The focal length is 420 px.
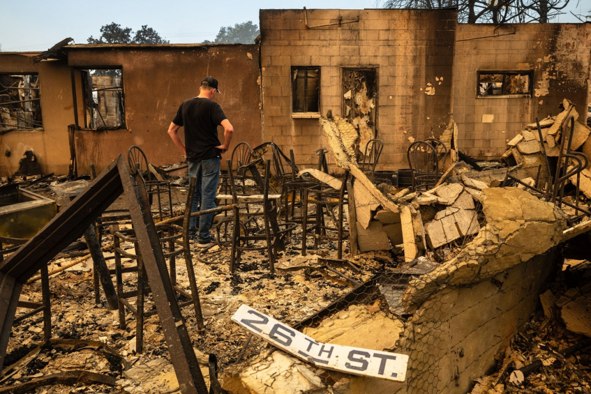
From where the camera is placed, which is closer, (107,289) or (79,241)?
(107,289)

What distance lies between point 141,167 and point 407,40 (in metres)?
6.90

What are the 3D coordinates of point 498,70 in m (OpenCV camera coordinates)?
(5.11, -3.19, 10.61)

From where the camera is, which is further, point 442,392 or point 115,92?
point 115,92

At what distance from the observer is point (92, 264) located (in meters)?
5.04

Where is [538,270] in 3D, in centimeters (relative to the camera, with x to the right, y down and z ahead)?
(218, 66, 378)

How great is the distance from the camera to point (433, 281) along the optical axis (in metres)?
2.50

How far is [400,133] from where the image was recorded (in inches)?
408

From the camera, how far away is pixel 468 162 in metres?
9.10

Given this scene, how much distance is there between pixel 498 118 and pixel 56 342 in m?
10.7

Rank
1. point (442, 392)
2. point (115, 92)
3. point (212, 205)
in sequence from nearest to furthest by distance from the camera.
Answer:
point (442, 392), point (212, 205), point (115, 92)

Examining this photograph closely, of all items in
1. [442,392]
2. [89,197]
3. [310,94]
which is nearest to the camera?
[89,197]

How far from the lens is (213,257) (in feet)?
16.9

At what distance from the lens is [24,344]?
10.6ft

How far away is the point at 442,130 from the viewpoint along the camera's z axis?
10.3 m

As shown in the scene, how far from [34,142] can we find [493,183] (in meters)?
10.9

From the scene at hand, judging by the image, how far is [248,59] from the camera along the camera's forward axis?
1012cm

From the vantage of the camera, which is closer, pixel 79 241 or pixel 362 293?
pixel 362 293

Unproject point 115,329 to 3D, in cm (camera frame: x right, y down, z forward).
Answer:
(-147, 108, 344)

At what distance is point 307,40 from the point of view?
9867 mm

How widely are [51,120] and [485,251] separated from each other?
1136 cm

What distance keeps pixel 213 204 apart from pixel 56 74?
8.15m

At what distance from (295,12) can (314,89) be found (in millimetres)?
1800
